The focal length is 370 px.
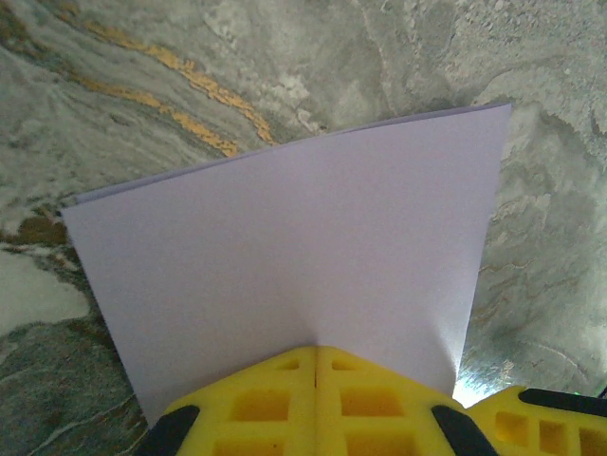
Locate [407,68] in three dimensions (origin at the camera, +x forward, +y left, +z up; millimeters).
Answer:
(81, -22, 35)

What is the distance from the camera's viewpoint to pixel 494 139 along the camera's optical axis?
4.27 inches

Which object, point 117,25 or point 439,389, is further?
point 439,389

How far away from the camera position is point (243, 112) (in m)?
0.06

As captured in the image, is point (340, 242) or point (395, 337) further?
point (395, 337)

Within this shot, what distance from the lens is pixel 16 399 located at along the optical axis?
0.187 feet

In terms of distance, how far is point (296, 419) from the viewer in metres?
0.06

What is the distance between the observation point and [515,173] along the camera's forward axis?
12.3cm

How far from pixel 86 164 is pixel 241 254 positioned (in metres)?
0.03

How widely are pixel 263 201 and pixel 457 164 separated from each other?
2.34 inches

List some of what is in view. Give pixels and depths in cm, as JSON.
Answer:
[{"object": "sheet", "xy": [295, 257], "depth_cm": 7.9}]

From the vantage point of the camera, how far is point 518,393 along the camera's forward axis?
0.438ft

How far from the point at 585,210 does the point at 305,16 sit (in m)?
0.17

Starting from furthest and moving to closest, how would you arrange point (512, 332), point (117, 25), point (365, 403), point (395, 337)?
point (512, 332)
point (395, 337)
point (365, 403)
point (117, 25)

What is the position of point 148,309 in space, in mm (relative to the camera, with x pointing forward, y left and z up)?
(64, 28, -14)

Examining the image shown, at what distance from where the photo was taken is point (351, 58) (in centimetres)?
7.2

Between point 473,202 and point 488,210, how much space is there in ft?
0.04

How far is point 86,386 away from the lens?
0.06 m
